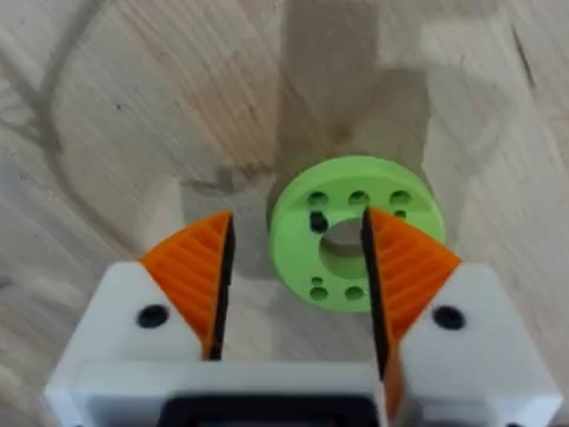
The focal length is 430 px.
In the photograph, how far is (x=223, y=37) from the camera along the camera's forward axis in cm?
18.8

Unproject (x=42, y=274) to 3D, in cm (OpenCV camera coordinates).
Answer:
(-14.3, 3.6, 25.8)

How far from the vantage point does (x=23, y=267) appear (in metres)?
0.255

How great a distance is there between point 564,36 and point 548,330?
0.176 metres

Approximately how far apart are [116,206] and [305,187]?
10.4cm

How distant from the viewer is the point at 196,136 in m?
0.211

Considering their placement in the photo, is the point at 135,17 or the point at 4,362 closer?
the point at 135,17

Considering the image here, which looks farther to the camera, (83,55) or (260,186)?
(260,186)

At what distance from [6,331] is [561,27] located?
0.350 metres

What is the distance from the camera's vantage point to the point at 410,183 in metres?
0.199

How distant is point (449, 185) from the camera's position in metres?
0.220

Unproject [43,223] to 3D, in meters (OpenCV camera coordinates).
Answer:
(-0.132, 0.005, 0.239)

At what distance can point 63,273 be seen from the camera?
25.7cm

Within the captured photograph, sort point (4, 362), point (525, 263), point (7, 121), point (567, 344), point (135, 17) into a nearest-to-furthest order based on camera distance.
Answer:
point (135, 17) < point (7, 121) < point (525, 263) < point (567, 344) < point (4, 362)

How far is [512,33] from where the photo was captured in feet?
0.603

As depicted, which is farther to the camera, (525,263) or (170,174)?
(525,263)

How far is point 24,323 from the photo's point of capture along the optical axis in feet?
0.913

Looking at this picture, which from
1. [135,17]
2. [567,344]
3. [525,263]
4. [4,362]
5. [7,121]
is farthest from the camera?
[4,362]

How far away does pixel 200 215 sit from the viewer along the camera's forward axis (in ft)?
0.765

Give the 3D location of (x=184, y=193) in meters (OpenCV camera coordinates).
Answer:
(-0.052, -0.010, 0.227)

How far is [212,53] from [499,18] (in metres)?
0.124

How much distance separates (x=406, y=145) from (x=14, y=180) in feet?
0.657

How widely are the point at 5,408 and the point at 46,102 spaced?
0.821 feet
